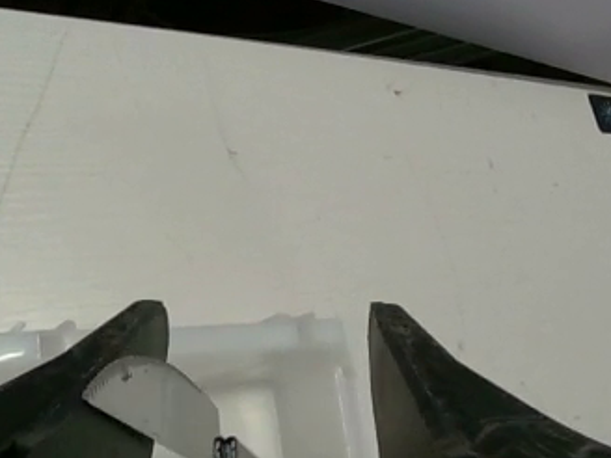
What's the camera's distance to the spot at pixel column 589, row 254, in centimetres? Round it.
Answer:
50 centimetres
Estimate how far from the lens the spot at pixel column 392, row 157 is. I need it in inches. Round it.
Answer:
17 inches
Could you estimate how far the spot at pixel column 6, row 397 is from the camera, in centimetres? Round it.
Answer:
9 centimetres
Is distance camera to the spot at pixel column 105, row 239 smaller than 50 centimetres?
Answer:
yep
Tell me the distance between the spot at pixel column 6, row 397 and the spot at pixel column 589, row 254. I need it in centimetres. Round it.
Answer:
47 centimetres
